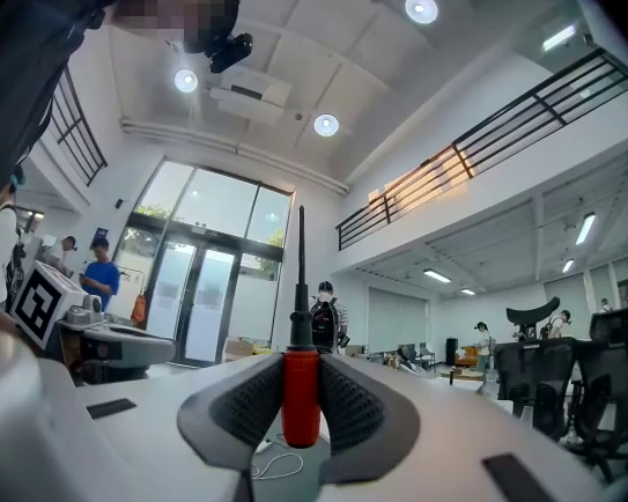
Q1. Tell me which of the spot at pixel 351,294 and the spot at pixel 408,214 is more distant from the lens.
A1. spot at pixel 351,294

Q2. Estimate the true distance between the spot at pixel 326,131 and the spot at pixel 408,214. Give it in feet.
A2. 8.2

Q3. What distance is the spot at pixel 420,196 from the camera at, in feet?
A3. 8.4

Q4. Estimate depth: the spot at pixel 322,202. Give it in feet.
A4. 15.2

Q5. Estimate the distance between the camera and the spot at pixel 326,131. Give it in feet.
A5. 11.3

Q6. How far do you reckon the spot at pixel 322,202 is from the spot at pixel 184,135, in feet?
A6. 12.9

Q7. Please estimate how far the spot at pixel 420,196 lies from the spot at pixel 351,294. Give it in feet.
A7. 8.8

Q8. Give me the range from the camera to the spot at pixel 184,135. Give it in feet.
A8. 10.6

